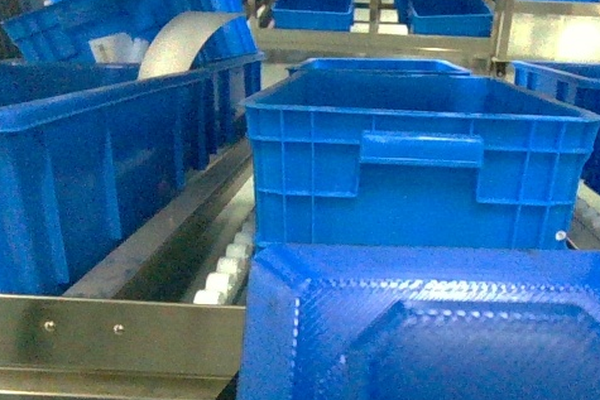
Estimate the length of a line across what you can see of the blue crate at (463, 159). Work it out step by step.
Real span ≈ 29.1 cm
Endpoints: (253, 157), (583, 161)
Span in the image = √((583 − 253)² + (161 − 157)²) = 330 px
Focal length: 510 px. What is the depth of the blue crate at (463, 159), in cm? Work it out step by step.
Depth = focal length × real span ÷ span in the image = 510 × 29.1 ÷ 330 = 45.0 cm
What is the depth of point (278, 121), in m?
0.433
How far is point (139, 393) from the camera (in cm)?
44.9
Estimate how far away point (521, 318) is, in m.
0.071
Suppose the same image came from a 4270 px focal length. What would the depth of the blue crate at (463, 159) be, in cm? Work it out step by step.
Depth = focal length × real span ÷ span in the image = 4270 × 29.1 ÷ 330 = 376.5 cm
